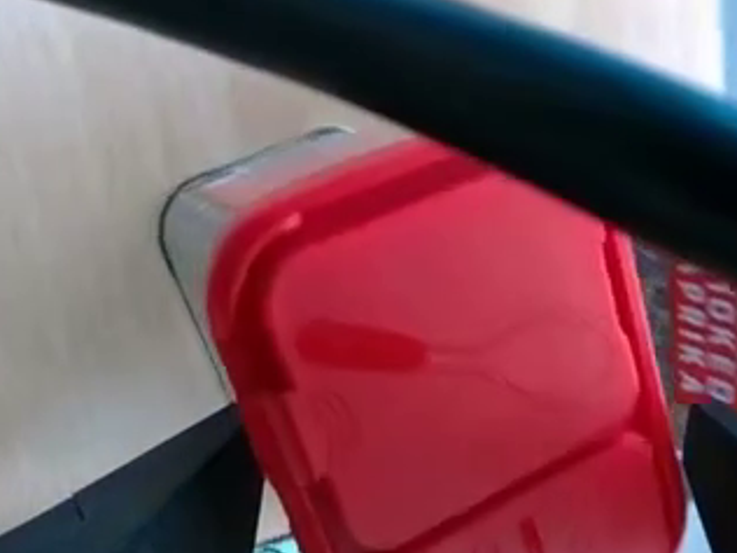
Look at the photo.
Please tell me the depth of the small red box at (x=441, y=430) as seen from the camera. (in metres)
0.088 metres or so.
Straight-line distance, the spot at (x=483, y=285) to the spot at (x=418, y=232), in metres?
About 0.010 metres.
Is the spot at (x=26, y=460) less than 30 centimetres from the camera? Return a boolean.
true
